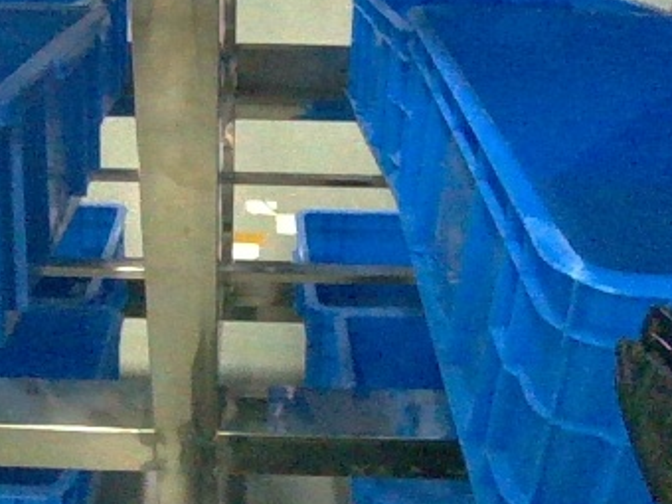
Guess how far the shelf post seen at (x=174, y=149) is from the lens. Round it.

Roughly 37 centimetres.

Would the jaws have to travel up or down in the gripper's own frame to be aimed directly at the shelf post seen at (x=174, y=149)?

Down.

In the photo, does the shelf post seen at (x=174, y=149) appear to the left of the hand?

Yes.

